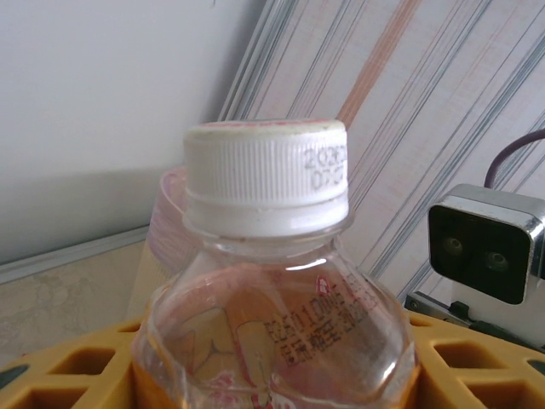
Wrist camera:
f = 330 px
estimated depth of the point at 107,164: 27 in.
larger camera distance the point at 402,316 or the point at 169,167: The point at 169,167.
estimated depth of the point at 224,60: 31 in.
Euclidean the point at 37,371–the point at 464,302: 7 in.
the point at 141,339 depth (from camera): 3 in.
